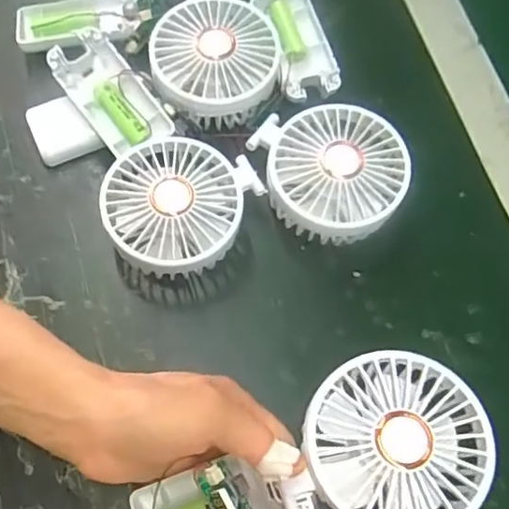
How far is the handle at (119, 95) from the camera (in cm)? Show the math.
Edge pixels: (85, 33), (167, 138)
Physical size ≈ 8.9 cm
Size in the image = √((167 − 85)² + (138 − 33)²) = 133 px
Focal length ≈ 580 px
Depth = focal length × physical size / size in the image = 580 × 8.9 / 133 = 38.8 cm
